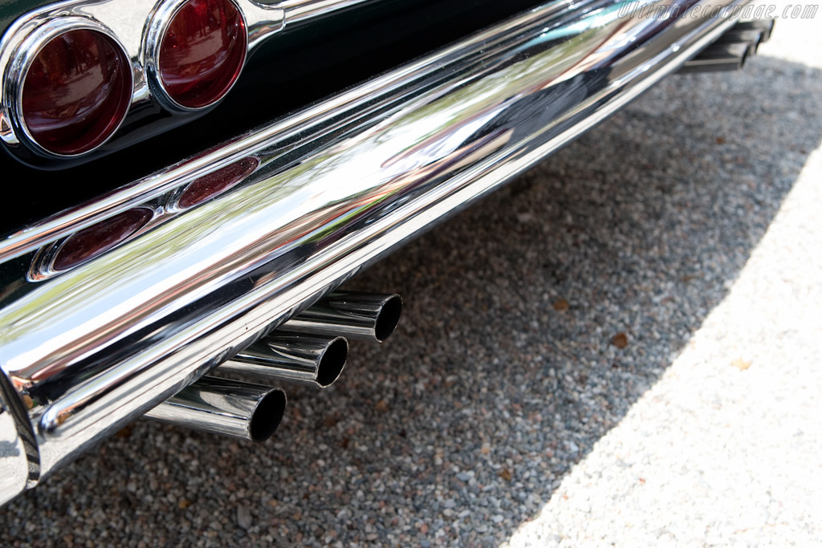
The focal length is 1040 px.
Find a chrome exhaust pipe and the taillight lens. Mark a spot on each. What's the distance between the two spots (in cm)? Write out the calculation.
Chrome exhaust pipe: pixel (225, 409), depth ≈ 85.2 cm
Taillight lens: pixel (76, 91), depth ≈ 80.4 cm
Difference in the image plane ≈ 27.3 cm
Depth difference = 85.2 - 80.4 = 4.8 cm
Straight-line distance = √(difference in the image plane² + depth difference²) = √(27.3² + 4.8²) = 27.7 cm
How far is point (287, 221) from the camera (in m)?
0.86
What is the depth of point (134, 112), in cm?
85.0
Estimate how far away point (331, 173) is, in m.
0.91
